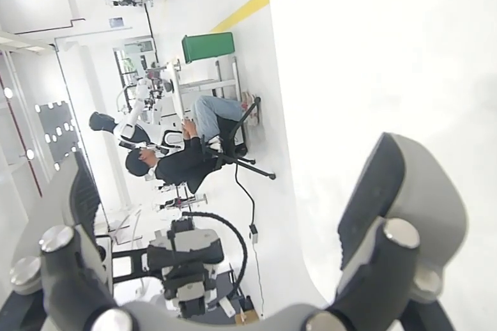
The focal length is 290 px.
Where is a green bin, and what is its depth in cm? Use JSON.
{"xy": [210, 45], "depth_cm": 255.7}
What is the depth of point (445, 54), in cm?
21.1
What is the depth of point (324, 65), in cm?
35.2
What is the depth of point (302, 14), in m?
0.375
